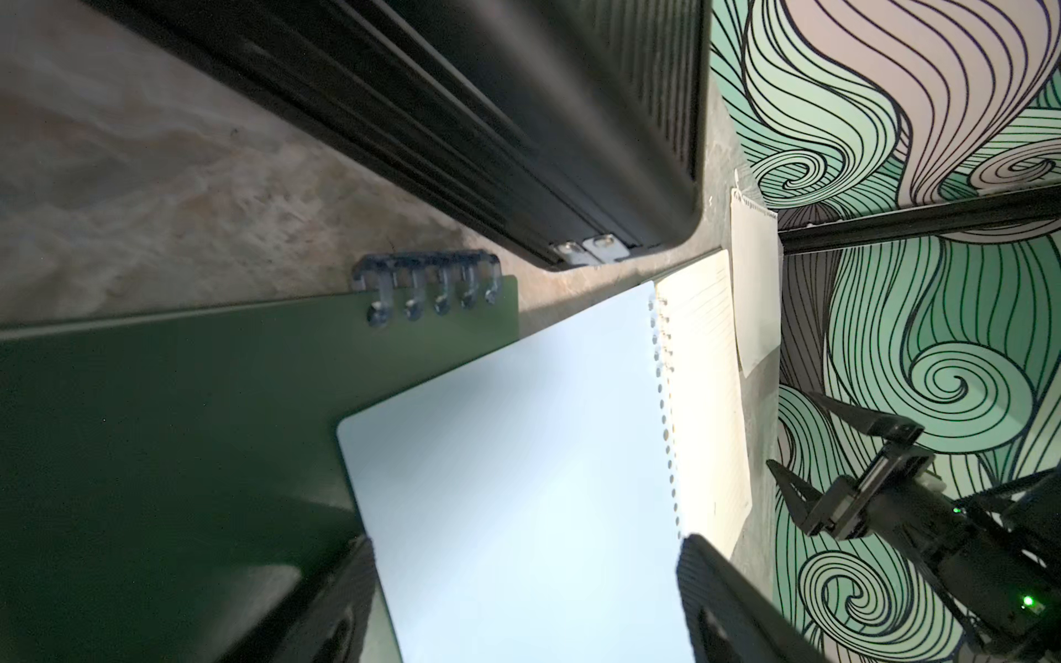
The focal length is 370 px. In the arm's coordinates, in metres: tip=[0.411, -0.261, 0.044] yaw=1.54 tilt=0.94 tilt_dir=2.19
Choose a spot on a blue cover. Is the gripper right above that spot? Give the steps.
Blue cover: pixel (516, 458)
Spot straight below the gripper: (456, 514)
Error right in the image ~ 0.027 m
Error up in the image ~ 0.011 m
Image right, in the arm's axes = (cos(yaw), sin(yaw)) = (cos(1.54), sin(1.54)) = (0.031, 1.000)
Image up, in the arm's axes = (-sin(yaw), cos(yaw)) = (-1.000, 0.031)
Move = error right * image right + error up * image up = 0.027 * (0.031, 1.000) + 0.011 * (-1.000, 0.031) = (-0.010, 0.027) m
New position = tip + move = (0.411, -0.261) + (-0.010, 0.027) = (0.401, -0.234) m
Distance to move = sqrt((-0.010)**2 + 0.027**2) = 0.029 m
Lined up (within 0.02 m)? 0.029 >= 0.02, so no
